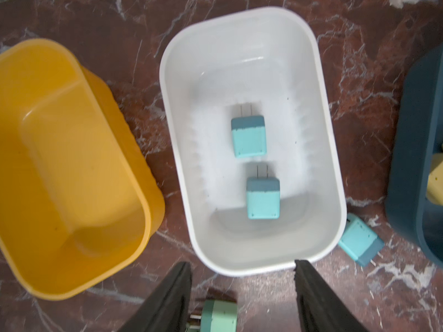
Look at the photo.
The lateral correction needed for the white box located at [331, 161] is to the right.
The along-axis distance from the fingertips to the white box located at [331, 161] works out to 11 centimetres.
